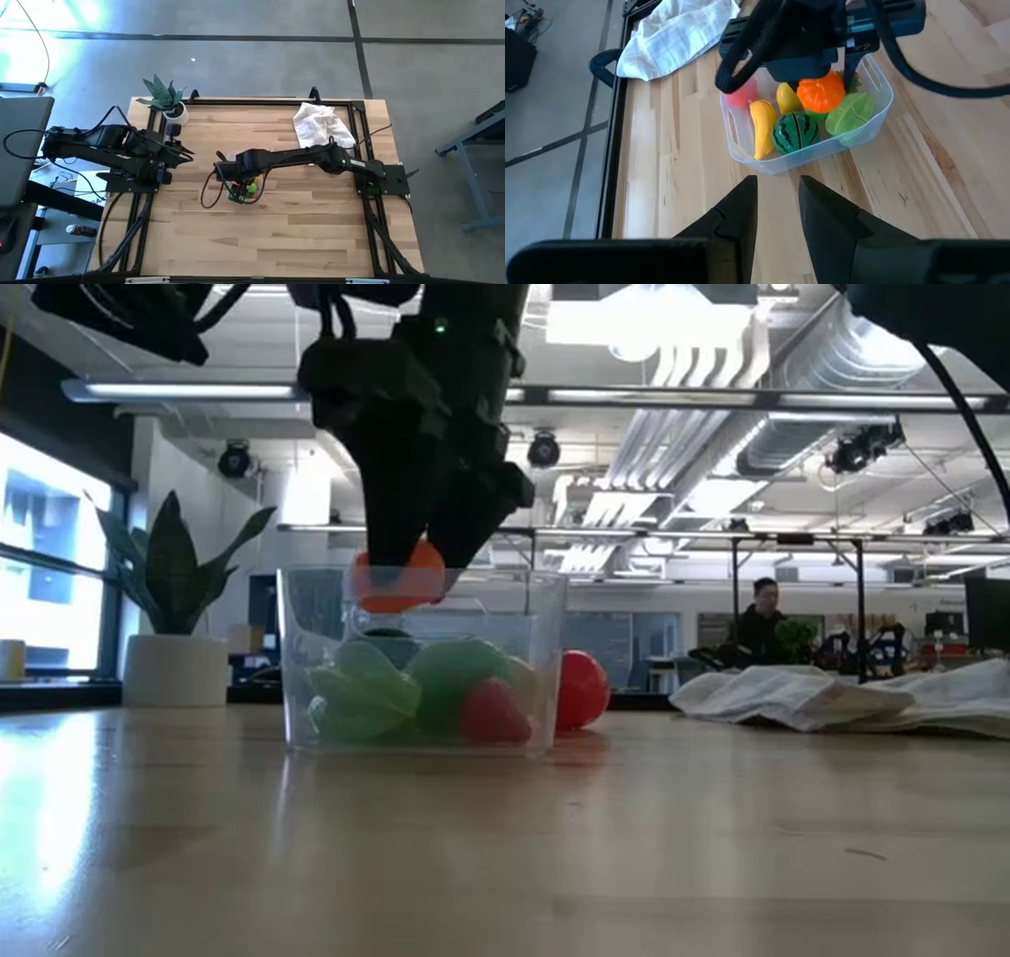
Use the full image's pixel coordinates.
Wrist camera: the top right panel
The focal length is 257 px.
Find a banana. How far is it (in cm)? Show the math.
Pixel: (761, 130)
Opposite edges: (761, 100), (767, 155)
Size in pixels = √((767 - 761)² + (155 - 100)²) = 55 px
Real size ≈ 7.8 cm
Distance = focal length · real size / size in pixels = 257 · 7.8 / 55 = 36.4 cm
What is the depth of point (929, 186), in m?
0.294
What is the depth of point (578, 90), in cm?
235.4
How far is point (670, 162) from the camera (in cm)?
44.5
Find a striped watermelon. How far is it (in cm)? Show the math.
Pixel: (795, 131)
Opposite edges: (772, 139), (816, 123)
Size in pixels = √((816 - 772)² + (139 - 123)²) = 47 px
Real size ≈ 6.1 cm
Distance = focal length · real size / size in pixels = 257 · 6.1 / 47 = 33.4 cm
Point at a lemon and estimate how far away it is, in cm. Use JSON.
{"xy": [787, 96], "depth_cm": 35.9}
